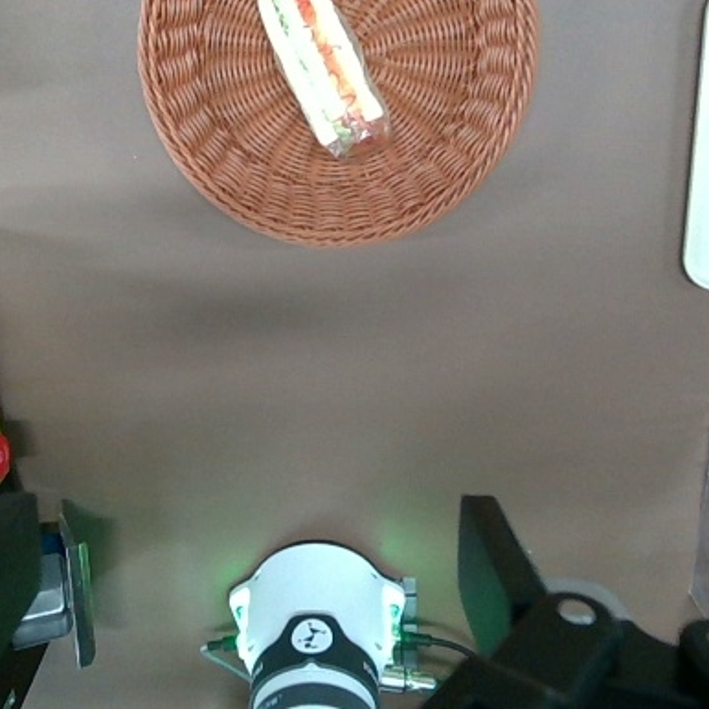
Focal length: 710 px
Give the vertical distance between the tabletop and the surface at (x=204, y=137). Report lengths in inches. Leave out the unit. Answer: 1.1
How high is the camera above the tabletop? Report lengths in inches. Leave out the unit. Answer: 23.6
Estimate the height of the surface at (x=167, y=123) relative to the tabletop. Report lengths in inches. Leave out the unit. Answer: 2.1
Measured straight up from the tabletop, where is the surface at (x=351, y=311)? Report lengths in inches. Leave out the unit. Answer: 0.0
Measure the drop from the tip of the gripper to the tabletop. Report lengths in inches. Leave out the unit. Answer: 18.4
